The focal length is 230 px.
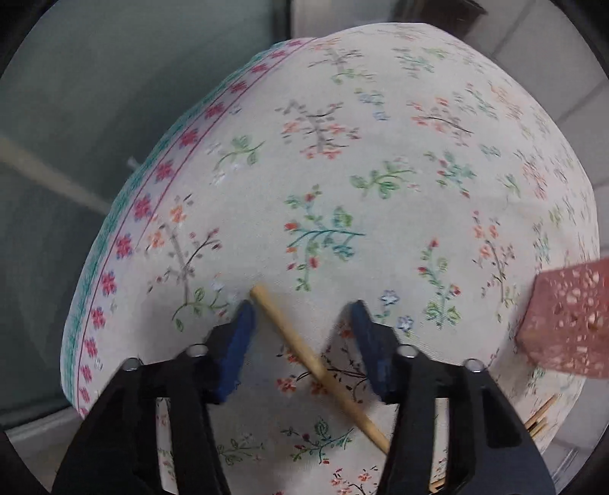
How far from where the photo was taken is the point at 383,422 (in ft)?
0.382

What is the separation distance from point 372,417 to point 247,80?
0.869ft

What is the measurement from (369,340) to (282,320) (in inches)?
1.87

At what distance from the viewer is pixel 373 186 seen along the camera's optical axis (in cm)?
14.0

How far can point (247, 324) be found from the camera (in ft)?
0.340

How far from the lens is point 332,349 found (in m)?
0.124

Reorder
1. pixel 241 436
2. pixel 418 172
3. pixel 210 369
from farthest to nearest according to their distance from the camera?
pixel 418 172, pixel 241 436, pixel 210 369

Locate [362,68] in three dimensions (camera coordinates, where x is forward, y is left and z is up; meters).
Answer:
(0.158, -0.051, 0.160)

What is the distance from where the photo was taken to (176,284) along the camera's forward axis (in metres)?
0.126

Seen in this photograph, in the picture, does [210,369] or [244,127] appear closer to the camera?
[210,369]

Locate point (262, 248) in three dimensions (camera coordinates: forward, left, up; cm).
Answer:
(13.2, 2.4, 0.0)

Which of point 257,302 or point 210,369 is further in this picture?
point 257,302

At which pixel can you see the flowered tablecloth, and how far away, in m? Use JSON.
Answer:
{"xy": [380, 114], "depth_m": 0.150}

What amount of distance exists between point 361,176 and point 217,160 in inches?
3.70

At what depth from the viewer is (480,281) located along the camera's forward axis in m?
0.133

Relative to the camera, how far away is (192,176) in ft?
0.446

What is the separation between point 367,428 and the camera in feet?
0.329

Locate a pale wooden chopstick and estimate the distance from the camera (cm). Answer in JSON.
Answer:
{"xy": [304, 354], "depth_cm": 11.3}

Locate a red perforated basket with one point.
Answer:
(567, 324)

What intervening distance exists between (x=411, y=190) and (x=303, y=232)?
77mm
